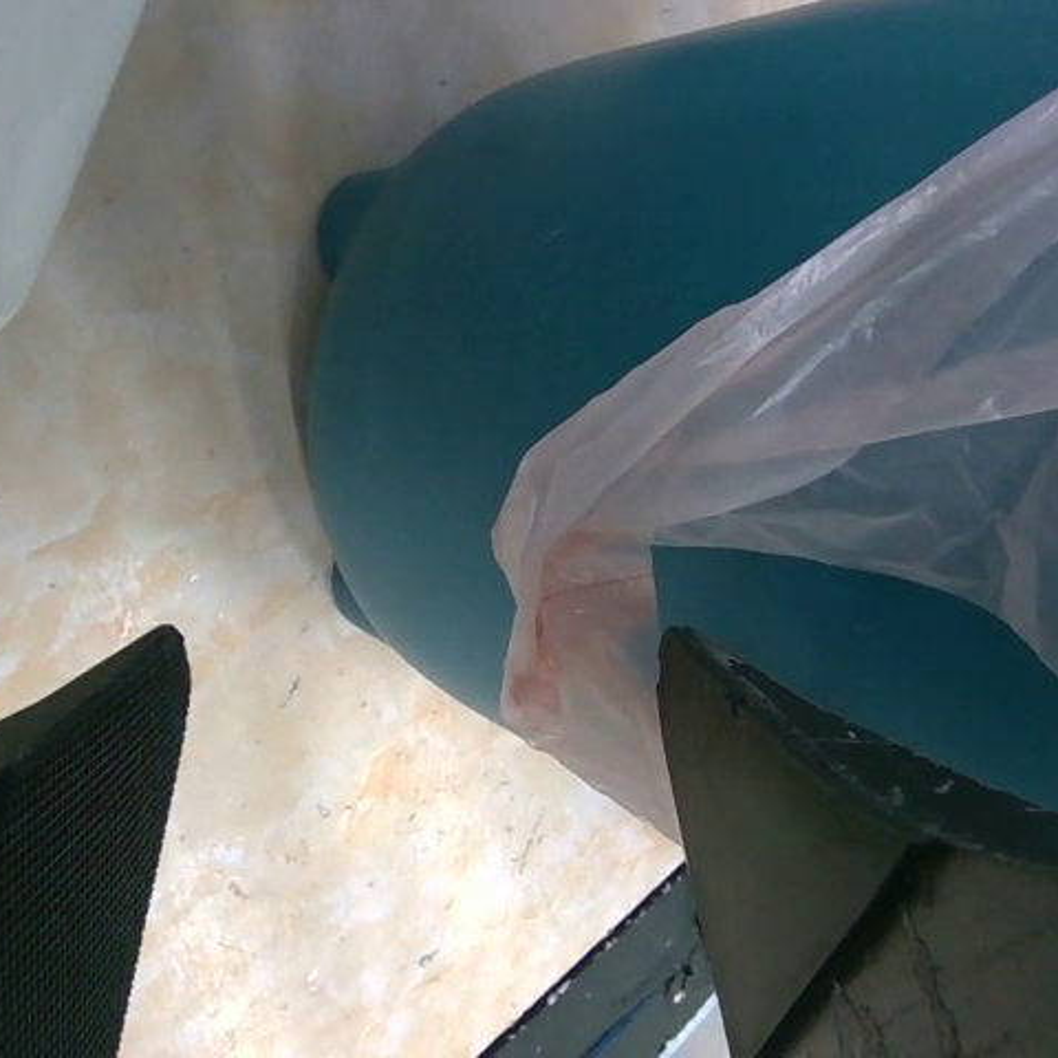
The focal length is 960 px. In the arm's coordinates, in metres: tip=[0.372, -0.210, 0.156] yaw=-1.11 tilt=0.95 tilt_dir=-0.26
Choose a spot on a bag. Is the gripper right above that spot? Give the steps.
Bag: pixel (1034, 457)
Spot straight below the gripper: (60, 520)
Offset right in the picture: about 0.039 m
Offset up in the picture: about 0.034 m
Picture right, in the arm's axes = (cos(yaw), sin(yaw)) = (cos(-1.11), sin(-1.11)) = (0.445, -0.896)
Picture up, in the arm's axes = (-sin(yaw), cos(yaw)) = (0.896, 0.445)
Move = offset right * picture right + offset up * picture up = 0.039 * (0.445, -0.896) + 0.034 * (0.896, 0.445) = (0.048, -0.020) m
Goal = tip + move = (0.372, -0.210) + (0.048, -0.020) = (0.420, -0.230) m
Length of the move = sqrt(0.048^2 + (-0.020)^2) = 0.052 m
Lined up (within 0.02 m)? 0.052 >= 0.02, so no
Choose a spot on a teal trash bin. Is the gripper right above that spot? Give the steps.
Teal trash bin: pixel (644, 181)
Spot straight below the gripper: (60, 520)
Offset right in the picture: about 0.054 m
Offset up in the picture: about 0.075 m
Picture right, in the arm's axes = (cos(yaw), sin(yaw)) = (cos(-1.11), sin(-1.11)) = (0.445, -0.896)
Picture up, in the arm's axes = (-sin(yaw), cos(yaw)) = (0.896, 0.445)
Move = offset right * picture right + offset up * picture up = 0.054 * (0.445, -0.896) + 0.075 * (0.896, 0.445) = (0.091, -0.015) m
Goal = tip + move = (0.372, -0.210) + (0.091, -0.015) = (0.463, -0.225) m
Length of the move = sqrt(0.091^2 + (-0.015)^2) = 0.092 m
Lined up (within 0.02 m)? 0.092 >= 0.02, so no
